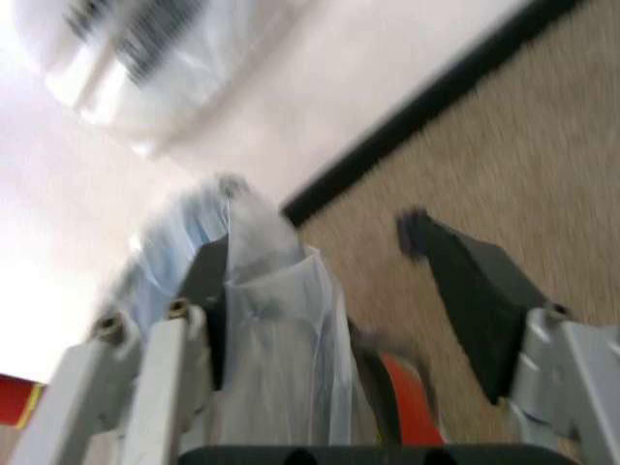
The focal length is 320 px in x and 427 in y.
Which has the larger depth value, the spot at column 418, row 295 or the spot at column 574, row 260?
spot at column 418, row 295

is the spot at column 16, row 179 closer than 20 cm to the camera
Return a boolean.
False

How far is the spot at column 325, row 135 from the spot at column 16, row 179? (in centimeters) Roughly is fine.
41

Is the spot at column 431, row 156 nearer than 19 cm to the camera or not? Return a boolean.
False

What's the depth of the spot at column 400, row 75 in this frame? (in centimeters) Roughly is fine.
39

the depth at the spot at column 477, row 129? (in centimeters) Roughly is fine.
41

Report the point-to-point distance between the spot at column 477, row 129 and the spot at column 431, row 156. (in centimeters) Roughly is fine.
6

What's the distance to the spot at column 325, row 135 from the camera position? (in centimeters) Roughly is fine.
43

